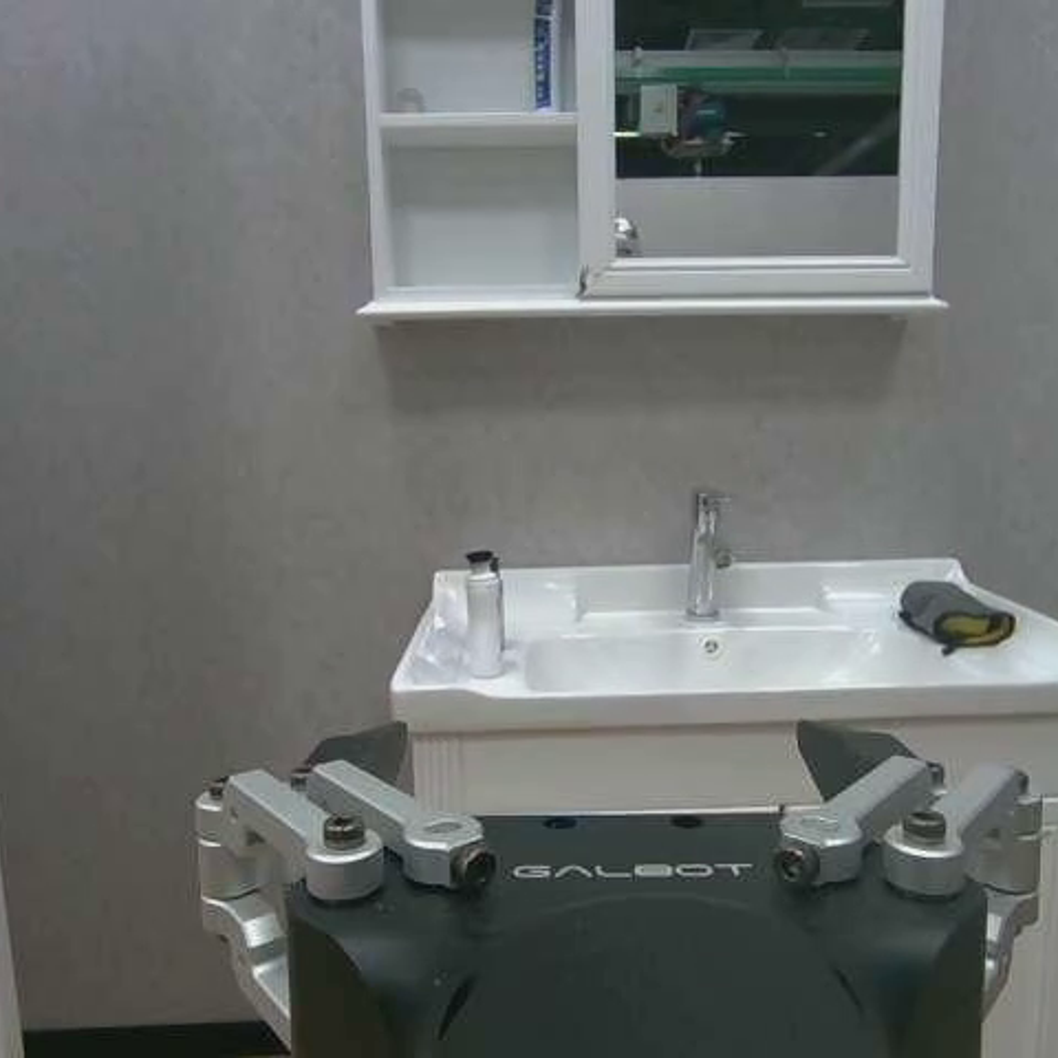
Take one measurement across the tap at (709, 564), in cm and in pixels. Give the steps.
True span ≈ 18.6 cm
Opposite edges: (706, 621), (714, 493)
Span in pixels = sqrt((714 - 706)^2 + (621 - 493)^2) = 128 px
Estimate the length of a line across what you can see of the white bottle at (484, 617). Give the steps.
True span ≈ 14.6 cm
Opposite edges: (484, 552), (484, 677)
Span in pixels = 677 - 552 = 125 px
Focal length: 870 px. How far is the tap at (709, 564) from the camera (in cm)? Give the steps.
Distance from the camera = focal length * true span / span in pixels = 870 * 18.6 / 128 = 126.4 cm
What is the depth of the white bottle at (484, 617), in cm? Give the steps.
Distance from the camera = focal length * true span / span in pixels = 870 * 14.6 / 125 = 101.6 cm
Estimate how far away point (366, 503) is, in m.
1.288
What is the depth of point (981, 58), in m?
1.212
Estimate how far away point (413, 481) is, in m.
1.285
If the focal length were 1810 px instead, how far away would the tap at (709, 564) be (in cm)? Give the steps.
Distance from the camera = focal length * true span / span in pixels = 1810 * 18.6 / 128 = 263.0 cm
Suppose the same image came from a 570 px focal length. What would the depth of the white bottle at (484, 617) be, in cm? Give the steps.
Distance from the camera = focal length * true span / span in pixels = 570 * 14.6 / 125 = 66.6 cm
